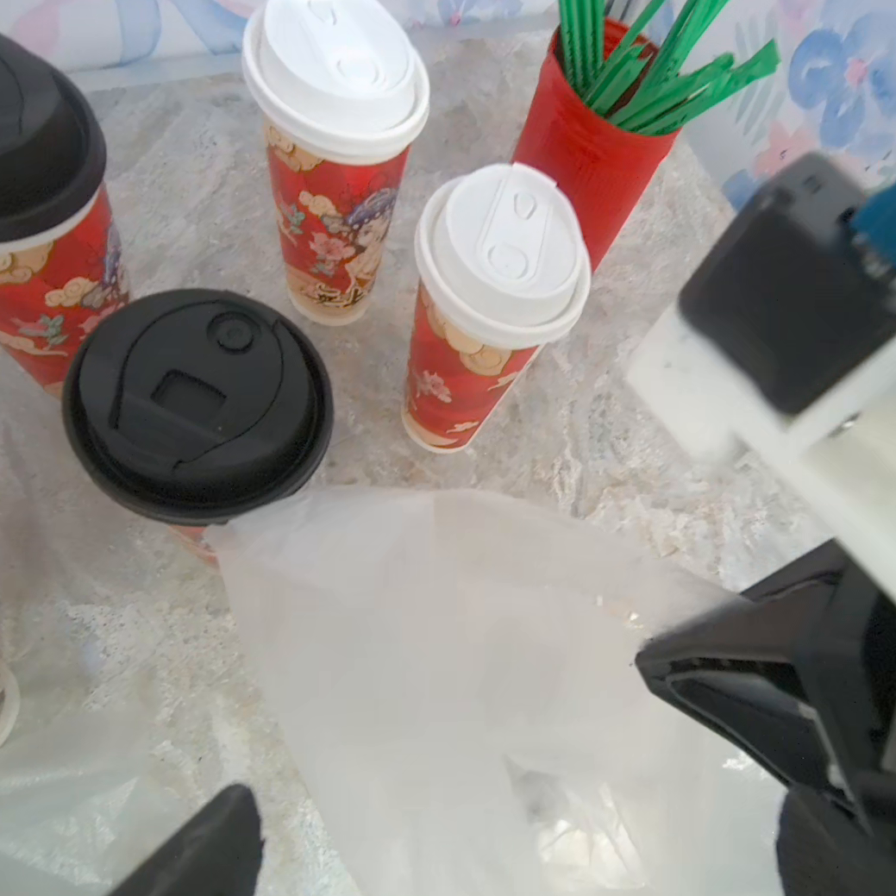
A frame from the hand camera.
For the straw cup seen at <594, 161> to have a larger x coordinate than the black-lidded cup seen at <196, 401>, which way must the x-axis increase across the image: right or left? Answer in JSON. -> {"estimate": "right"}
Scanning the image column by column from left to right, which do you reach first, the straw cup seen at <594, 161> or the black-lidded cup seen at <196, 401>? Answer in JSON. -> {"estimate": "the black-lidded cup"}
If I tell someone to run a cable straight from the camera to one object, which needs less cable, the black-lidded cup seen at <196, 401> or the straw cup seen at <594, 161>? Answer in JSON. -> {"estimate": "the black-lidded cup"}
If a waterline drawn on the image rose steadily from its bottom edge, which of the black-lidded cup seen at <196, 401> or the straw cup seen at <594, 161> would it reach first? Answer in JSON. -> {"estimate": "the black-lidded cup"}
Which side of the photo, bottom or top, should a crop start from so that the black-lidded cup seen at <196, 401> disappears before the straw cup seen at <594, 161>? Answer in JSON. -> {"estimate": "bottom"}
